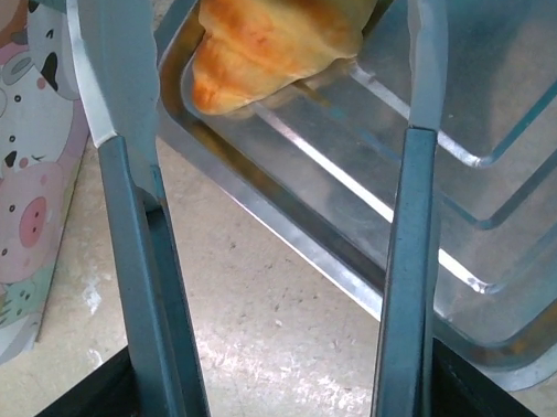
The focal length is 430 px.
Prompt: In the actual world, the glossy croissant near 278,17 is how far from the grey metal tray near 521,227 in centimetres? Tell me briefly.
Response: approx 14.8 centimetres

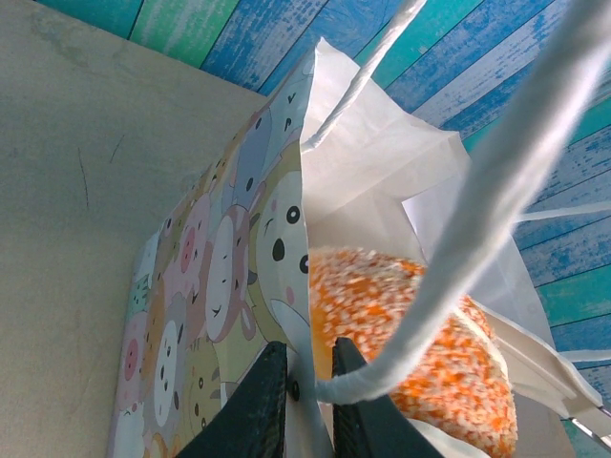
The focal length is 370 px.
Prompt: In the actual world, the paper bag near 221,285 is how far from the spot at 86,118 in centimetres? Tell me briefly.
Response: approx 31.3 centimetres

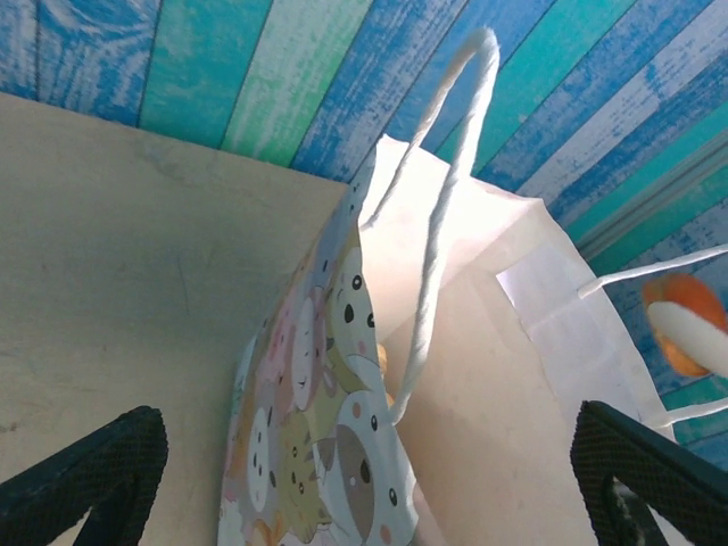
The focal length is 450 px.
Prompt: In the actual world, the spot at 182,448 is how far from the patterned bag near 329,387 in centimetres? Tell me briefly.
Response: approx 23.5 centimetres

